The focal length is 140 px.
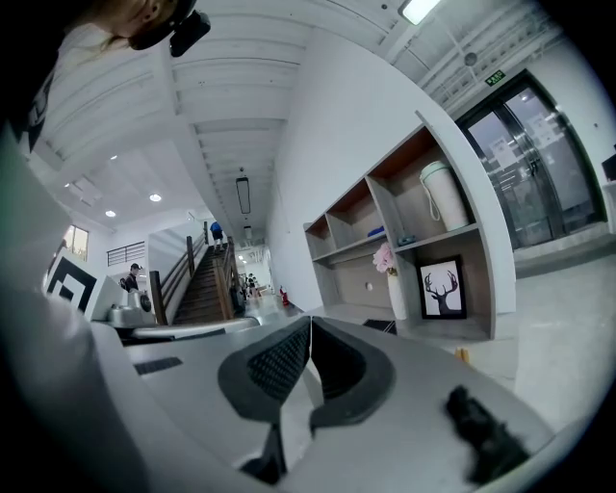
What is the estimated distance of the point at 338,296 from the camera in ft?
3.194

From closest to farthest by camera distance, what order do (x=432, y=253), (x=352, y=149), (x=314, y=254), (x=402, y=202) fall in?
(x=432, y=253), (x=402, y=202), (x=352, y=149), (x=314, y=254)

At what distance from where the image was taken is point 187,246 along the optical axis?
11.573 feet

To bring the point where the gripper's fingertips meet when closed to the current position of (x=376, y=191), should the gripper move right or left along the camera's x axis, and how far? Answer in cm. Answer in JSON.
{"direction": "right", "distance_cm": 23.0}

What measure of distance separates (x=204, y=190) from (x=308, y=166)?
7.192 feet

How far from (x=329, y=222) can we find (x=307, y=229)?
27.5 cm

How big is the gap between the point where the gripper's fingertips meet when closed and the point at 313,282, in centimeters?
147.9

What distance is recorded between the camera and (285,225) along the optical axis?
85.82 inches

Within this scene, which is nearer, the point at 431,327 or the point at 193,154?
the point at 431,327

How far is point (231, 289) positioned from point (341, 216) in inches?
139.35

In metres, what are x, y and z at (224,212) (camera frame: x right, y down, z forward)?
(-2.138, -0.839, 3.210)

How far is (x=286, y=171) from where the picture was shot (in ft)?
5.692

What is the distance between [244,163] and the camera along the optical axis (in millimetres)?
2086

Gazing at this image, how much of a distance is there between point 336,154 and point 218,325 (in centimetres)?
95.8

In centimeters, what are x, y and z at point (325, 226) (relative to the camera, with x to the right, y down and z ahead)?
(9.7, -13.4, 97.8)

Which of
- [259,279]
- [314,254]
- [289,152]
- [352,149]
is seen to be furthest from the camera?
[259,279]

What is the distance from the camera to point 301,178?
52.06 inches

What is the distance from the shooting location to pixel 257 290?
4.043 meters

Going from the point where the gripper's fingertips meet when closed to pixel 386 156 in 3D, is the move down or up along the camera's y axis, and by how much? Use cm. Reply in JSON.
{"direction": "up", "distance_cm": 32.8}

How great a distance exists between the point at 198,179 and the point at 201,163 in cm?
36.9

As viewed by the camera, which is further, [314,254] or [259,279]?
[259,279]

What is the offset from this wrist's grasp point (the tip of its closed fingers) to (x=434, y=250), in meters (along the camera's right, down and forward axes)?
(0.419, -0.038, 0.295)

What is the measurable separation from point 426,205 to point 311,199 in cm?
94.9

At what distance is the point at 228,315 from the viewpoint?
7.335 ft

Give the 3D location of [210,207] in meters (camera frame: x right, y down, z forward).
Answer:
(-2.179, -0.837, 2.696)

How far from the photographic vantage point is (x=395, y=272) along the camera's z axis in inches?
18.42

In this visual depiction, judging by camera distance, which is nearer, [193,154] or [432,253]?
[432,253]
